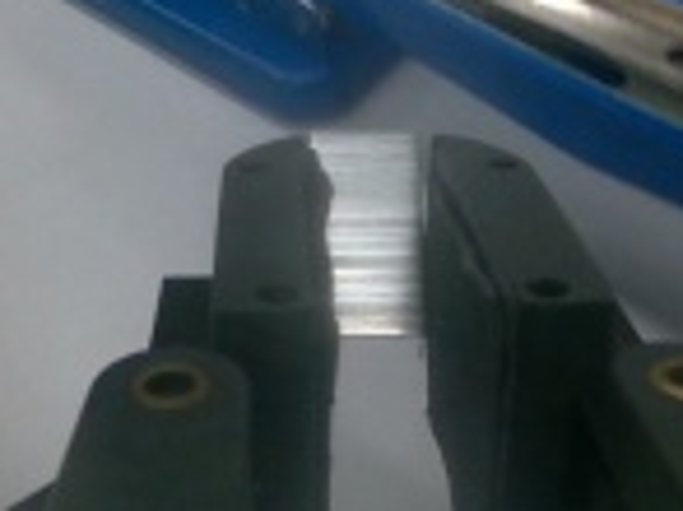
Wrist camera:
[INFO] point (541, 313) depth estimate: 8 centimetres
[INFO] point (531, 346) depth estimate: 8 centimetres
[INFO] point (160, 81) depth estimate: 19 centimetres
